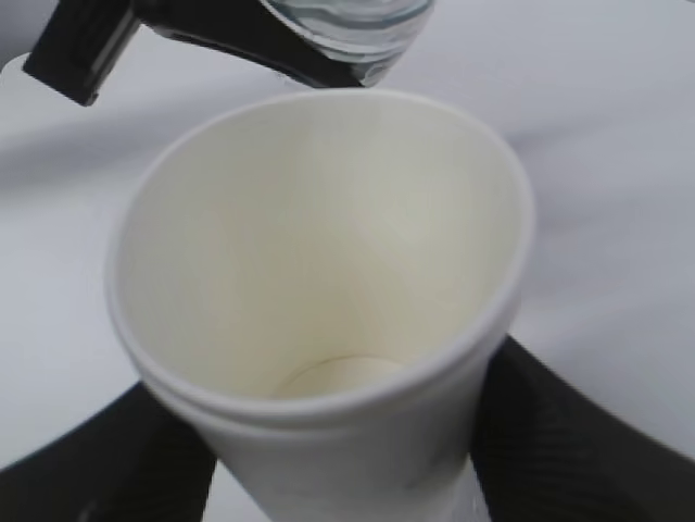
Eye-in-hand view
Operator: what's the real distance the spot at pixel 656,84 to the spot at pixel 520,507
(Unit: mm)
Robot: roughly 364 mm
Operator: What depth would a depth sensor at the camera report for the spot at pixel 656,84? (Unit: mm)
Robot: roughly 368 mm
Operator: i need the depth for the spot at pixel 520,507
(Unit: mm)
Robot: roughly 92 mm
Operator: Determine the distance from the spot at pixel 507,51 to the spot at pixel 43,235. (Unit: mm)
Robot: roughly 371 mm
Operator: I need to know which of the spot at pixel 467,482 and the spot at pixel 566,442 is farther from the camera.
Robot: the spot at pixel 467,482
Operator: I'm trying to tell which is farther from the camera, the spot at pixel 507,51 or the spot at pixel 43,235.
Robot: the spot at pixel 507,51
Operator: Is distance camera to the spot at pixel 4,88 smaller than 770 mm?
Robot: yes
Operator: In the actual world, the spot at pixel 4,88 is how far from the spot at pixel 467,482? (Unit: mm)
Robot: roughly 565 mm
